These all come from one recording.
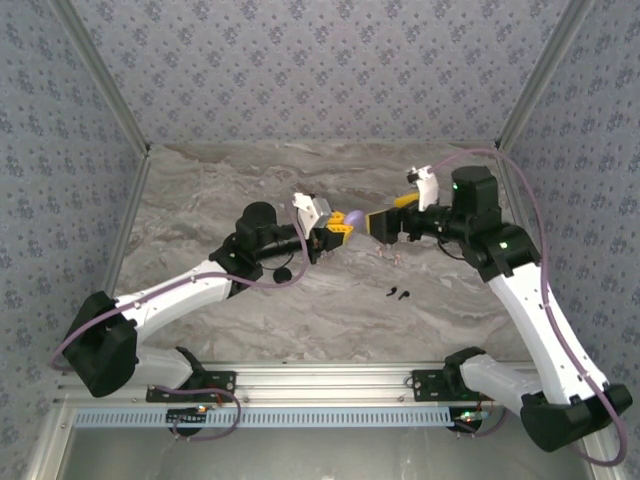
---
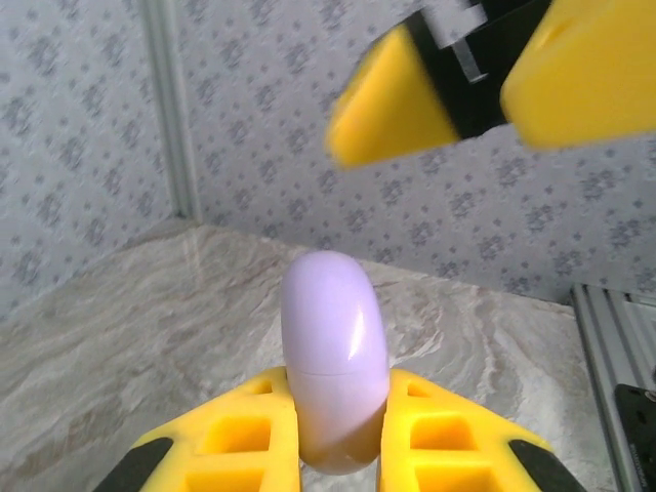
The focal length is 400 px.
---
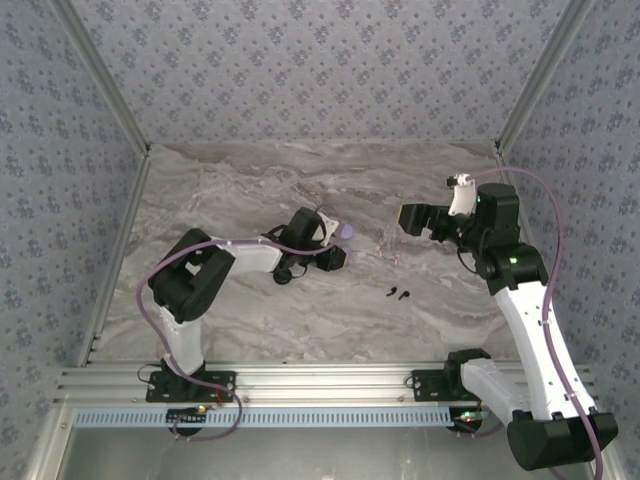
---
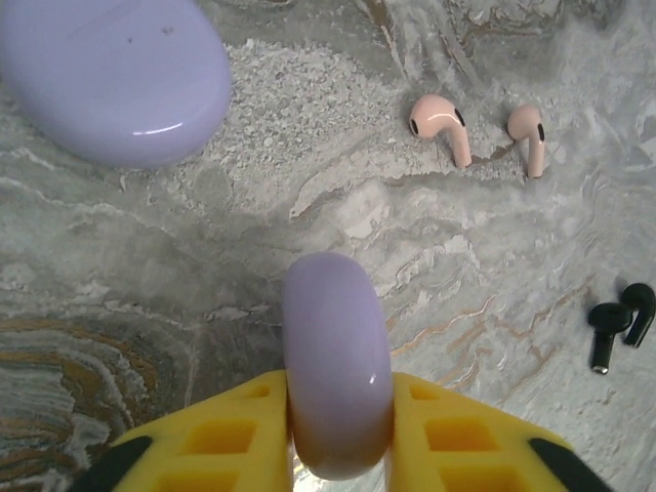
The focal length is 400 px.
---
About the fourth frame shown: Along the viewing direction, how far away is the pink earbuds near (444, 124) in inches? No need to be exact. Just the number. 6
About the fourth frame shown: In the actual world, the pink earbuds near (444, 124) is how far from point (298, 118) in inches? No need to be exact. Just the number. 2
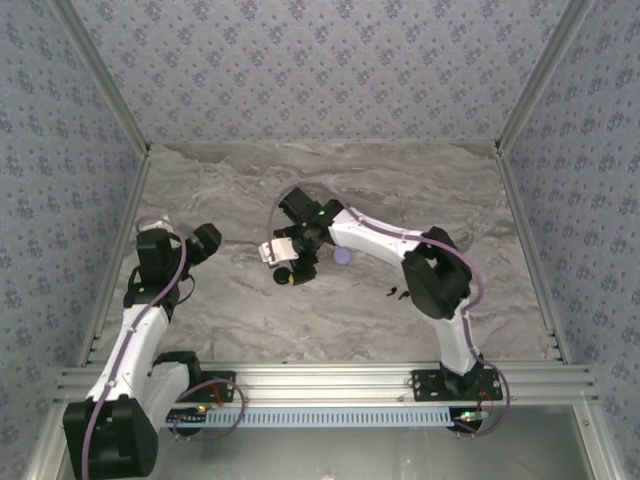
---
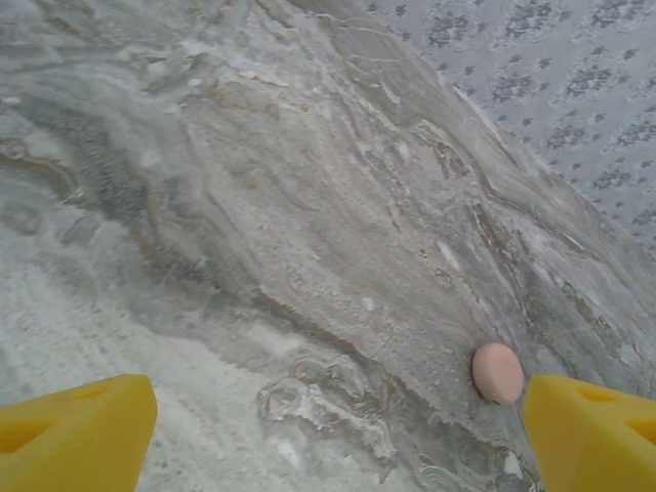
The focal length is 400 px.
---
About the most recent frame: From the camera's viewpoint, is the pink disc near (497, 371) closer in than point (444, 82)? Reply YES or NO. YES
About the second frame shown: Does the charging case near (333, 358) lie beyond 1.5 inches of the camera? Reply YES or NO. YES
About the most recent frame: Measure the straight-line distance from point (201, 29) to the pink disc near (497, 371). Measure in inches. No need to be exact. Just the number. 14
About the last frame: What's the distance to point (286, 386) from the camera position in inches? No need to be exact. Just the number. 10
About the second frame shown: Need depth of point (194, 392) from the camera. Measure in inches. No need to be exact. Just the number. 17
